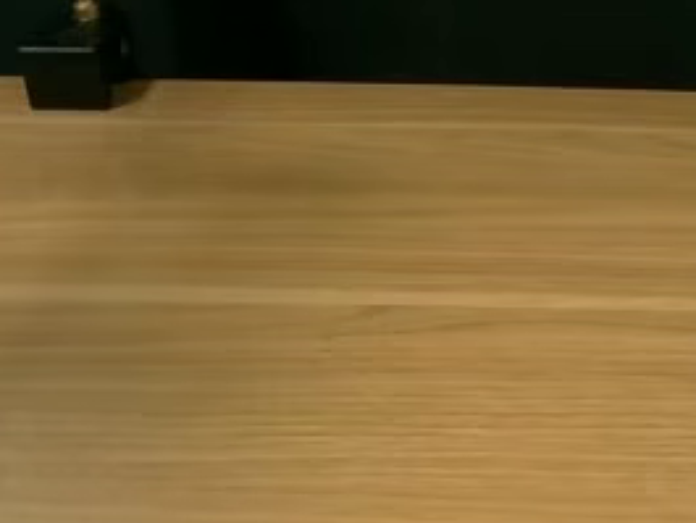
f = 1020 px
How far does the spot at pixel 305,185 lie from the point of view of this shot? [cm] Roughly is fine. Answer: 51 centimeters
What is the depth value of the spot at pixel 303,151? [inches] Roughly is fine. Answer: 21 inches
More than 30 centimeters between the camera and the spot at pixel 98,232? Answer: Yes
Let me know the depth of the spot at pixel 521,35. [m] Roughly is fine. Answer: 0.72 meters
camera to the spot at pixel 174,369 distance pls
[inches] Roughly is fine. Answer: 15 inches
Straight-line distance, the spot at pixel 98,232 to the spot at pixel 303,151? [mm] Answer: 120 millimeters
